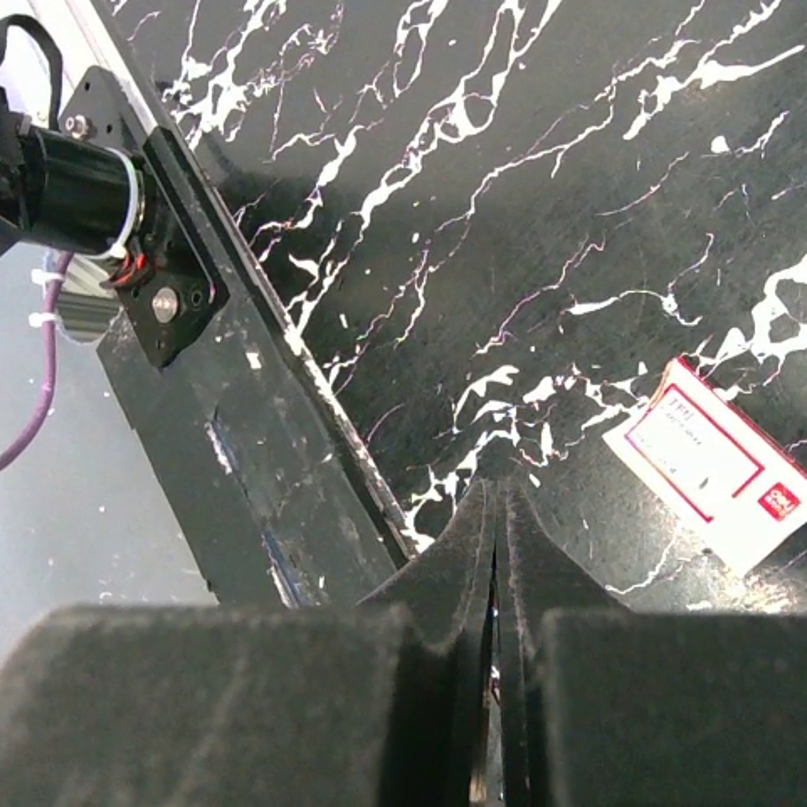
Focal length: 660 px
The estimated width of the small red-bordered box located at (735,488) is 3.9cm.
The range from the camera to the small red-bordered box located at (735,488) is 21.7cm.
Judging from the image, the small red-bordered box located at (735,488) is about 6.1cm long.
